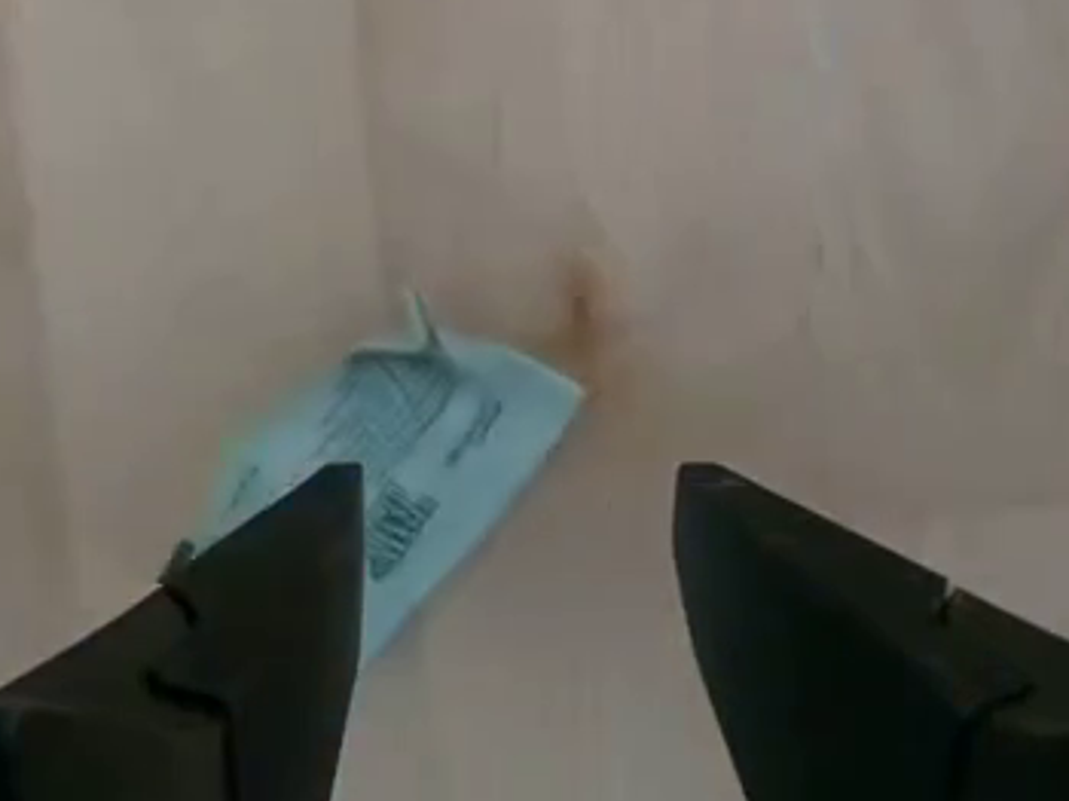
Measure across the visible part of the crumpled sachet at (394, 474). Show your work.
Physical span: about 3.3 cm
Endpoints: (293, 398), (481, 540)
Span in pixels = sqrt((481 - 293)^2 + (540 - 398)^2) = 236 px
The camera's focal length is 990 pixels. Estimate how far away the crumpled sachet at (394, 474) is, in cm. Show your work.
Depth = focal length * physical span / span in pixels = 990 * 3.3 / 236 = 13.8 cm
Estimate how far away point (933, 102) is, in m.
0.134
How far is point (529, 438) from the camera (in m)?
0.136
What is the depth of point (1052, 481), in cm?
13.3
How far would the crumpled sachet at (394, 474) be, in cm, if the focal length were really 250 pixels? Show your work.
Depth = focal length * physical span / span in pixels = 250 * 3.3 / 236 = 3.5 cm
